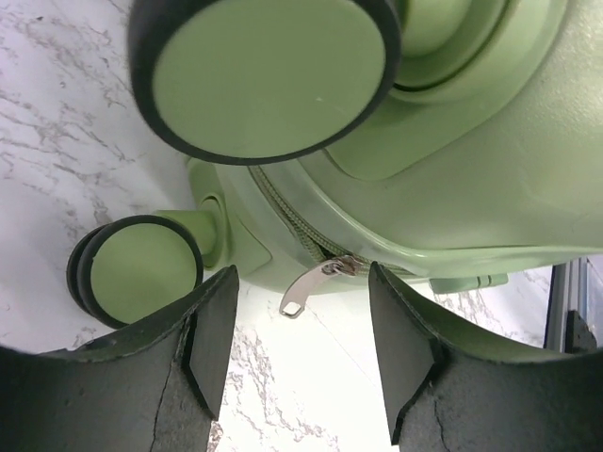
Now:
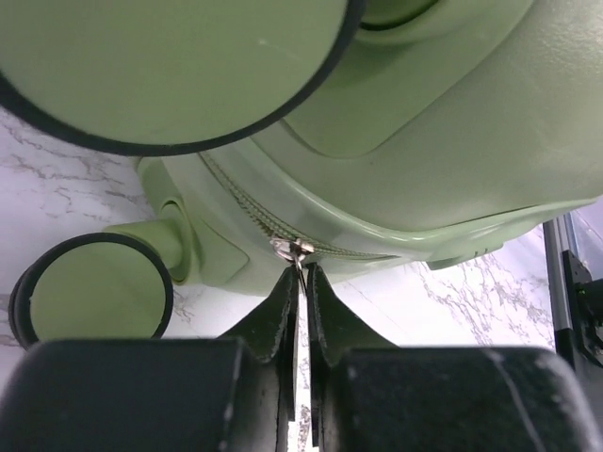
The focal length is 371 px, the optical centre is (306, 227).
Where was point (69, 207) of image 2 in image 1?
[9, 173]
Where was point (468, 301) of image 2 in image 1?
hidden
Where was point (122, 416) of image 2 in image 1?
on the gripper
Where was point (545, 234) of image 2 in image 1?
[552, 289]
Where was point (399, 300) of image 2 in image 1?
[358, 330]
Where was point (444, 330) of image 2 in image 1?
hidden
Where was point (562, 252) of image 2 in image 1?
[568, 312]
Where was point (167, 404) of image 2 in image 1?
on the gripper
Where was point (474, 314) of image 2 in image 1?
hidden
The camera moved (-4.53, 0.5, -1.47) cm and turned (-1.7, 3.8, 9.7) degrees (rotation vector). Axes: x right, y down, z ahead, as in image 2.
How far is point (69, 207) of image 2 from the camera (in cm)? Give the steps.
In image 1: (9, 173)
Lens distortion: small
With the camera's turn undone = (9, 173) rotated by (1.7, -3.8, -9.7) degrees = (-41, 214)
Disparity in x = -41 - 69 = -110 px
Pixels from centre = -41 - 306 = -347 px
Depth = (focal length · move right - pixels from centre · move ahead) / disparity = (371 · (-4.53) - (-347) · (-1.47)) / (-110) = (-1680.63 - 510.09) / (-110) = -2190.72 / (-110) = 19.9 cm
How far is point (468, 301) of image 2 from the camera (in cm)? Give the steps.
In image 1: hidden, so can't triangulate
Depth by eye ≈ 38.8 cm
